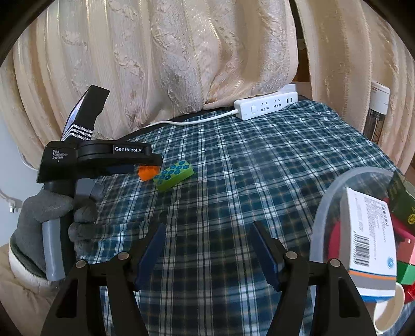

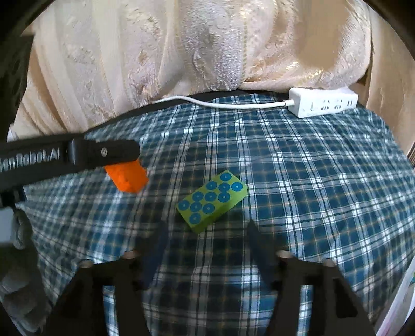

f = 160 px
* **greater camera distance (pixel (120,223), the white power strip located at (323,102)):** the white power strip located at (323,102)
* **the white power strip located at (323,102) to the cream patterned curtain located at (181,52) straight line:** 9.8 inches
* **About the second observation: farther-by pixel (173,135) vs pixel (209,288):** 5.1 inches
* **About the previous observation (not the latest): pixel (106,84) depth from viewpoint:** 13.1 inches
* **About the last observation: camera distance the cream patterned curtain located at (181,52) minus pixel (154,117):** -3.7 inches
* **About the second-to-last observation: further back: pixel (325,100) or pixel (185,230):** pixel (325,100)
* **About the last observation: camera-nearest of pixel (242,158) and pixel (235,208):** pixel (235,208)
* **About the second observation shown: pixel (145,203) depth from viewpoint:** 6.4 inches
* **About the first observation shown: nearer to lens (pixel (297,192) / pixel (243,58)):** pixel (297,192)
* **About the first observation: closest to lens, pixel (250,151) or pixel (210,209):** pixel (210,209)
